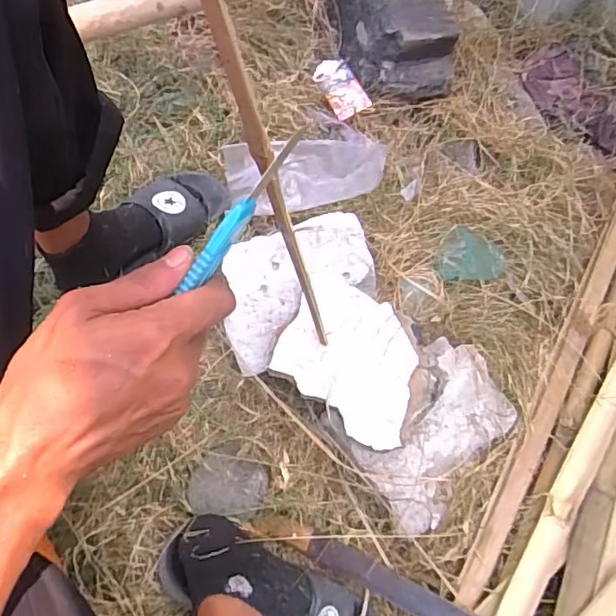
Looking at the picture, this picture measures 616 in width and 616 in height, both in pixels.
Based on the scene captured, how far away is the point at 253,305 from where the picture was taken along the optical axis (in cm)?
64.4

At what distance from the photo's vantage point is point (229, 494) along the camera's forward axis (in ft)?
2.04

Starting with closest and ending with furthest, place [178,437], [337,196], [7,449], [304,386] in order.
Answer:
[7,449], [304,386], [178,437], [337,196]

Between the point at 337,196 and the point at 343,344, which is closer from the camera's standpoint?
the point at 343,344

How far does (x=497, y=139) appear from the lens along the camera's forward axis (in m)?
0.82

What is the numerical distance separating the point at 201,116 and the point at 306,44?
0.20 metres

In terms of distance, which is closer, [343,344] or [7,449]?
[7,449]

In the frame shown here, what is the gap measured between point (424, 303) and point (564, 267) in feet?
0.66

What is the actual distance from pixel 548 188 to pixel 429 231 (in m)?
0.19

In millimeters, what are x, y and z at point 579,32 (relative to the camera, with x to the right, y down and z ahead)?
(428, -437, 880)

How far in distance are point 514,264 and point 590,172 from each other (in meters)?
0.17

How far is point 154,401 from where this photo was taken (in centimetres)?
25.7

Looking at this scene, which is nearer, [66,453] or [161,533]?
[66,453]

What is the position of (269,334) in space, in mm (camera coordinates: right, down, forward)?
(-45, 30, 641)

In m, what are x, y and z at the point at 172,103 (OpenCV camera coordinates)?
(-0.198, -0.298, 0.775)

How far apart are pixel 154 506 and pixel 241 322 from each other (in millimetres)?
222

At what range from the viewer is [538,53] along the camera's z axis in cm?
90.1

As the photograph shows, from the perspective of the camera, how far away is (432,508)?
0.64 metres

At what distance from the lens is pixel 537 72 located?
894 mm

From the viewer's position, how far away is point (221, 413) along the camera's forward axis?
687 mm

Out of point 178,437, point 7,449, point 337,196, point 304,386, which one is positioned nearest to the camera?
point 7,449

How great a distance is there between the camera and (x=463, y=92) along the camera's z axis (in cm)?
84.4

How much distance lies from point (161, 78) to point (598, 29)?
67.6cm
